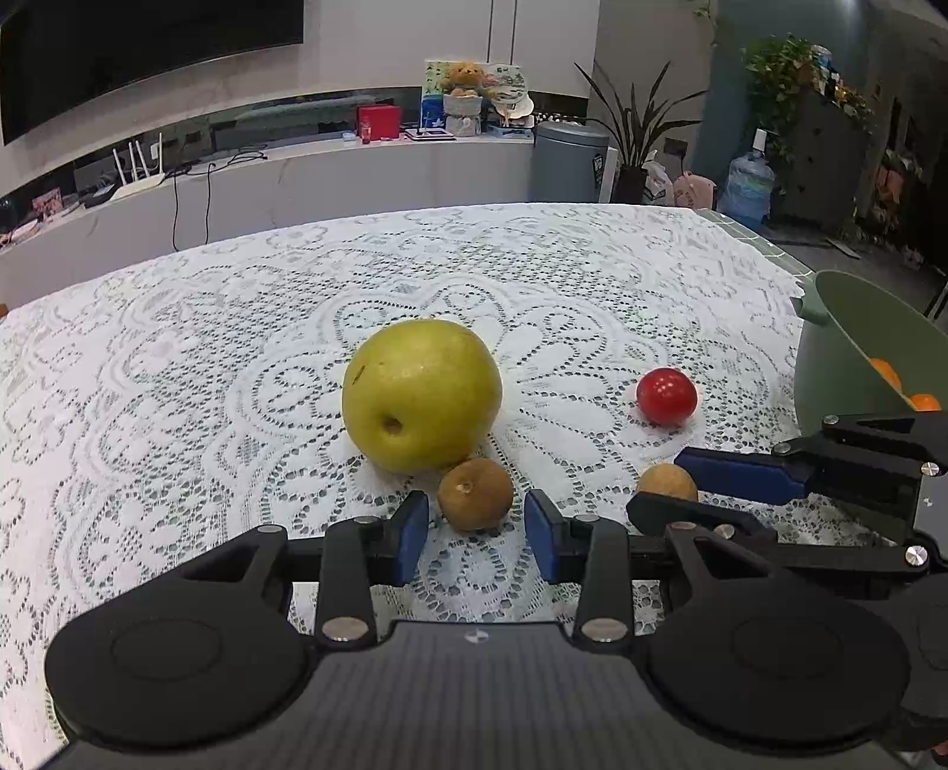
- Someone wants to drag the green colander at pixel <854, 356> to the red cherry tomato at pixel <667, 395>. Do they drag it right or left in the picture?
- Left.
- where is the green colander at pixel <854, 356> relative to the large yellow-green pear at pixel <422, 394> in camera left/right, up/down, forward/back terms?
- 18.1 cm to the right, 1.7 cm up, 0.8 cm back.
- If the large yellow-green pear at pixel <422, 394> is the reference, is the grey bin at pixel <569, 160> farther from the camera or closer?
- Farther.
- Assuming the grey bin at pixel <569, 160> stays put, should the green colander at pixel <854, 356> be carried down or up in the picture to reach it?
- Up.
